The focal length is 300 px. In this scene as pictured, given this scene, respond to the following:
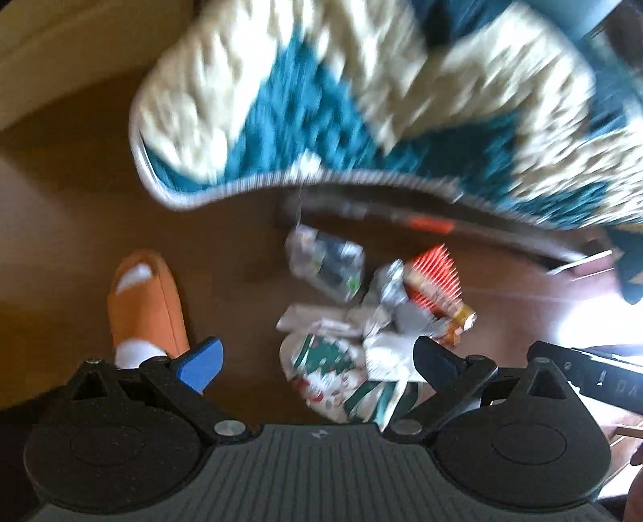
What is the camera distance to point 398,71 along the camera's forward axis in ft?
0.478

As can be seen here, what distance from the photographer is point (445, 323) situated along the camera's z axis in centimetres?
40.6

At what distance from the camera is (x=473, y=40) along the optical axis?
109 millimetres

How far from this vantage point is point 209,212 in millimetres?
438

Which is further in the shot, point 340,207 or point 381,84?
point 340,207

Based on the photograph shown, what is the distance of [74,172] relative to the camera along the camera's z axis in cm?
42.0

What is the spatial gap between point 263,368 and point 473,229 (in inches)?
14.69

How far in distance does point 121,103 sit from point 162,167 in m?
0.505

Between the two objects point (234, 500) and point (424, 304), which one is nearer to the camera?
point (234, 500)

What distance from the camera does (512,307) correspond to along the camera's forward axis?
1.558 feet

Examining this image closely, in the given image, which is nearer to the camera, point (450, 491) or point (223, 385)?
point (450, 491)

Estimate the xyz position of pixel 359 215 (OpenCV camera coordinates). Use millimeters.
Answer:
(62, -80, 459)

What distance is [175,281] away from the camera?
0.415 metres

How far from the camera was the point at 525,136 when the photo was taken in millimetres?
161

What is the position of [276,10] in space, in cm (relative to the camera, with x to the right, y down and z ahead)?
(-2.1, -12.5, 10.6)

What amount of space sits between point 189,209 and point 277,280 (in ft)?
0.590

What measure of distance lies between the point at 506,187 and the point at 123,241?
519 millimetres
